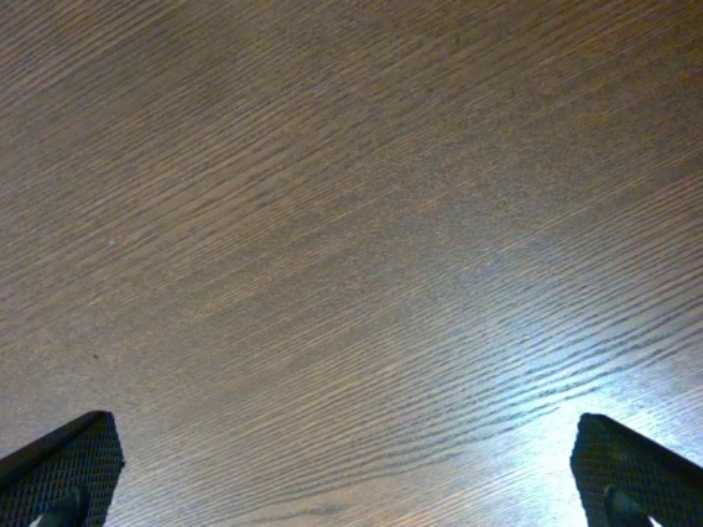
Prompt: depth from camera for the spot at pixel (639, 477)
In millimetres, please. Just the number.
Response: 75

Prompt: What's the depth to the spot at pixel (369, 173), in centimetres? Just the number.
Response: 23.3

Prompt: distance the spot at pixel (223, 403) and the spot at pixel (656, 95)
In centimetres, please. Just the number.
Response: 26.7

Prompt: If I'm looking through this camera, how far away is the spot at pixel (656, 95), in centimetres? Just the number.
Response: 22.6

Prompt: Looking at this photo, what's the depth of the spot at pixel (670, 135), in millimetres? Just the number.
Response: 230

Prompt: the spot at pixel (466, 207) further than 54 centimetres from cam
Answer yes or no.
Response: no

